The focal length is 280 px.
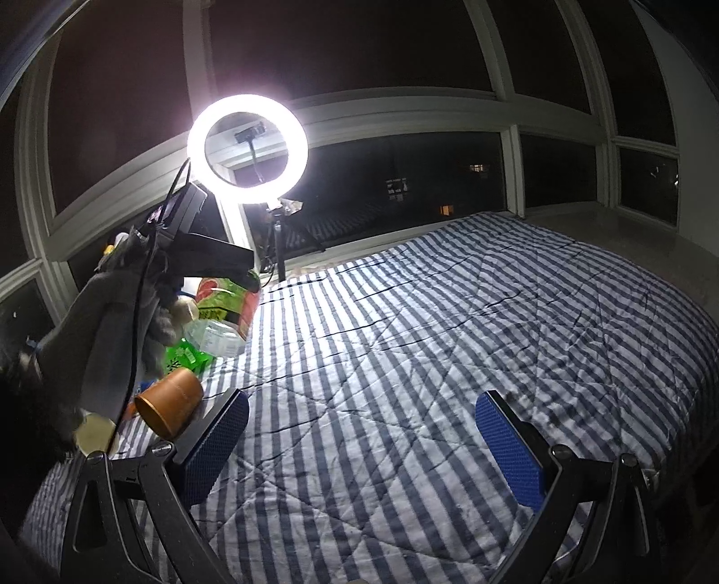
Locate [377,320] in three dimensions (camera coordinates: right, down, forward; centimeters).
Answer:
(2.5, 1.5, 42.2)

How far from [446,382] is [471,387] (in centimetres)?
3.0

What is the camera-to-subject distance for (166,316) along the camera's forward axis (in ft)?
0.65

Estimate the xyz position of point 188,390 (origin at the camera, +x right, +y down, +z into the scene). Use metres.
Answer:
(-0.223, 0.102, 0.299)

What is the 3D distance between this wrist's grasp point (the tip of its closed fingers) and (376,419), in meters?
0.16

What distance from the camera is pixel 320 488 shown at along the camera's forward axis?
0.676 ft

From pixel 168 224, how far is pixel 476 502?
34.2 cm

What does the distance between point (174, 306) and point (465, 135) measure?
90.4 centimetres

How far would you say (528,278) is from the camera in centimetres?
42.0

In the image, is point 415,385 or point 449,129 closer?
point 415,385

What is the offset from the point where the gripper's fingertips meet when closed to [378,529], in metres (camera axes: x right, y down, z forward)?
(0.012, 0.133, 0.036)

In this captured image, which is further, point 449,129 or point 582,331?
point 449,129

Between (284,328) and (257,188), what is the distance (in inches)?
12.98

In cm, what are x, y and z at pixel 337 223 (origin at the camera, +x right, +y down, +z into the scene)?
(-6.7, -24.9, 75.9)

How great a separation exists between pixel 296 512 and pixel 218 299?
212mm

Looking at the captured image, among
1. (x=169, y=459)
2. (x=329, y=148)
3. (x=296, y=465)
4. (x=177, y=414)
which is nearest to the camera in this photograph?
(x=169, y=459)

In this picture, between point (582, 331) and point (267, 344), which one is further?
point (267, 344)

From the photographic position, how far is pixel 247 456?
0.24 metres

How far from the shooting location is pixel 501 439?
8.5 cm

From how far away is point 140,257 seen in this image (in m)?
0.15

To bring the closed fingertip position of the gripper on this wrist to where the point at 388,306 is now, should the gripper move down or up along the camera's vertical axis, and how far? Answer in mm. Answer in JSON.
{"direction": "up", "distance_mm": 45}

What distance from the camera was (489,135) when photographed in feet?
2.38

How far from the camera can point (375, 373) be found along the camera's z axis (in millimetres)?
325

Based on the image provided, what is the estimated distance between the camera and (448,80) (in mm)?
598

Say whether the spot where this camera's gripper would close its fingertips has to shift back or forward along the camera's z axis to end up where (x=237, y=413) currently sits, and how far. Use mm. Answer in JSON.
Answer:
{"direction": "back", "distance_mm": 30}

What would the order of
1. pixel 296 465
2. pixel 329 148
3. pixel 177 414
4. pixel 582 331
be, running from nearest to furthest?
pixel 296 465 → pixel 177 414 → pixel 582 331 → pixel 329 148

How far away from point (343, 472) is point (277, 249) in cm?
53.2
